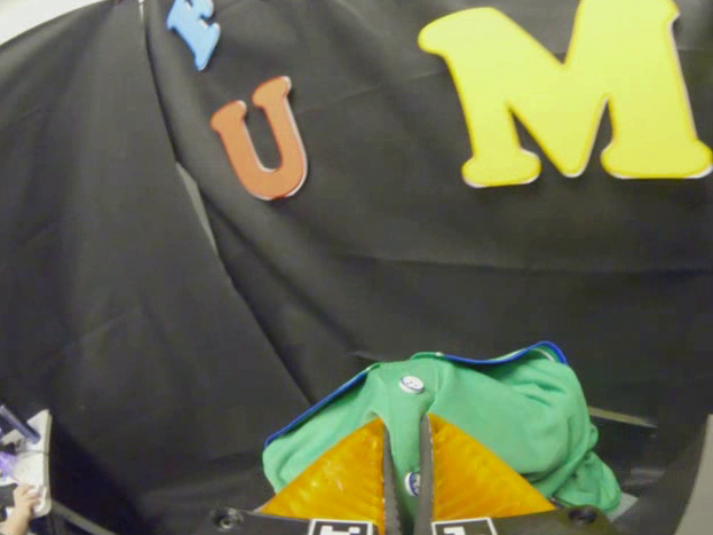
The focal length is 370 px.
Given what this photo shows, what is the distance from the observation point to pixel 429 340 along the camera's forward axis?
0.814 metres

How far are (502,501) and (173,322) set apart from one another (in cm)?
108.3

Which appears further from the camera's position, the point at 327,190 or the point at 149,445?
the point at 149,445

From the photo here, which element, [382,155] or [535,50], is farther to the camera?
[382,155]

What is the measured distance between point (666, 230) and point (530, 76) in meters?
0.320

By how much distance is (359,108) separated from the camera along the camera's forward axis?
57.6 centimetres

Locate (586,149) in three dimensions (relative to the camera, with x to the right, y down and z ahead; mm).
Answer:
(302, -187, 402)

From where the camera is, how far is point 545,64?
36.2 centimetres

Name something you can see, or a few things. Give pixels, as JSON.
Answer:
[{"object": "small round metallic snap", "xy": [412, 384]}, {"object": "green garment", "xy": [522, 417]}]

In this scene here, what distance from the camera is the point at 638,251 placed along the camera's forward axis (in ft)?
1.422

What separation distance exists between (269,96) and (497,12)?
1.580 ft

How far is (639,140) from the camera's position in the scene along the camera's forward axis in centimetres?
34.5

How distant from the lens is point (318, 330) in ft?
3.566

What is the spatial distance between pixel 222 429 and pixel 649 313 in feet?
4.147

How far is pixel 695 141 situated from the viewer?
0.290 meters

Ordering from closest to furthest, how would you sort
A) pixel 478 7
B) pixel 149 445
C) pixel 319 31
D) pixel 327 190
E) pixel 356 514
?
pixel 356 514
pixel 478 7
pixel 319 31
pixel 327 190
pixel 149 445

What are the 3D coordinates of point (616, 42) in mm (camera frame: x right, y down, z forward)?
(304, -329, 282)

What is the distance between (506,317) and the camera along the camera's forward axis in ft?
2.139
